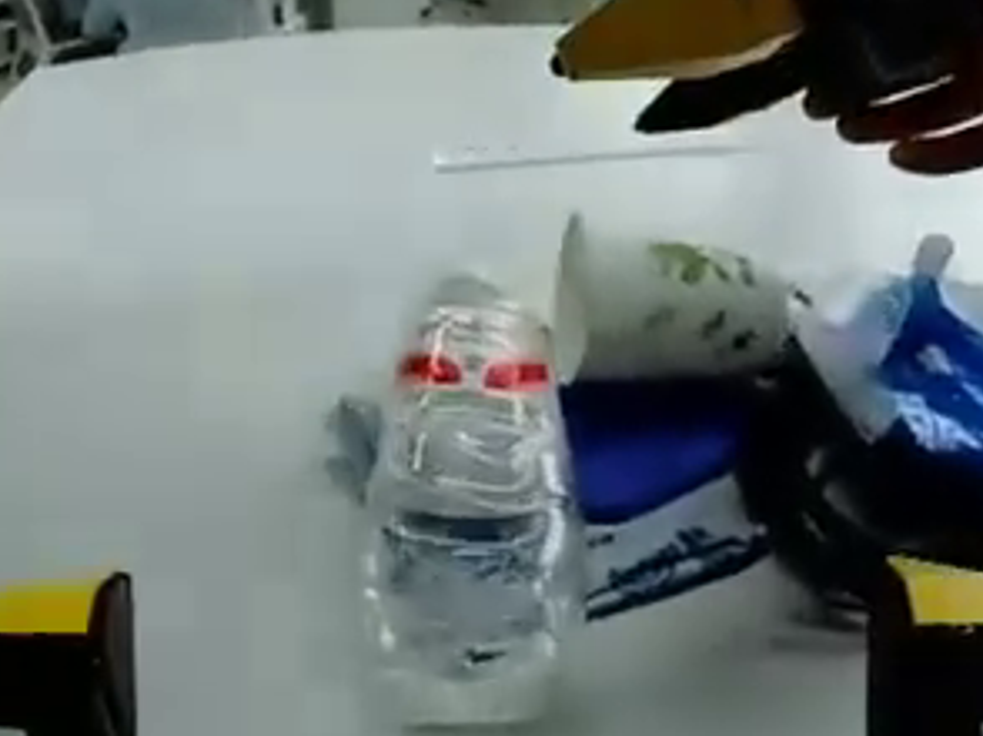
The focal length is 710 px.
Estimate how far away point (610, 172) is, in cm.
52.6
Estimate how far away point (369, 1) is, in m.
3.044
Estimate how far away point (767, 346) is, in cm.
25.4
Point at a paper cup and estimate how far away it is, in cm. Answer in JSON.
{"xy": [650, 309], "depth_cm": 24.3}
